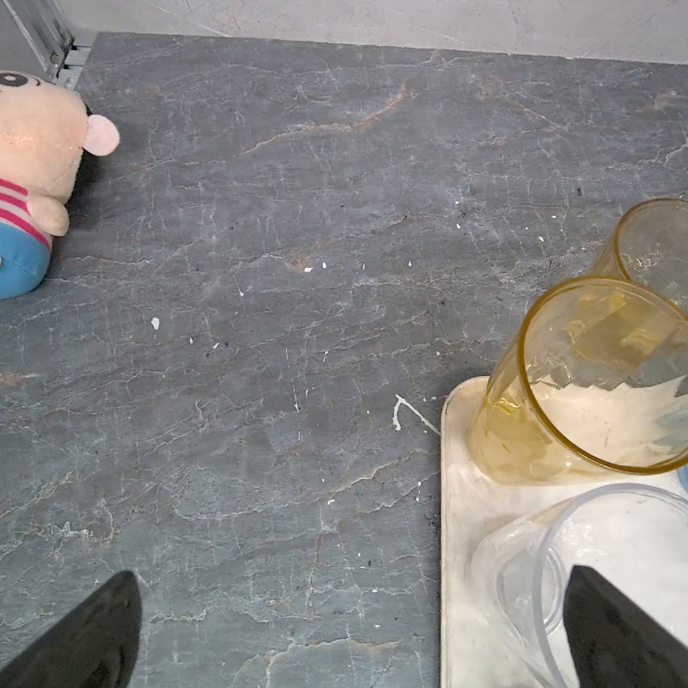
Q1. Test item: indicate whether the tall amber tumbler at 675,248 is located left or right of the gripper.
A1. In this image, the tall amber tumbler at 675,248 sits on the gripper's right.

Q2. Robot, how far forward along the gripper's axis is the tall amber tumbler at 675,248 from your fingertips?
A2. Depth-wise, along the approach, the tall amber tumbler at 675,248 lies in front of the fingers by 8.8 inches.

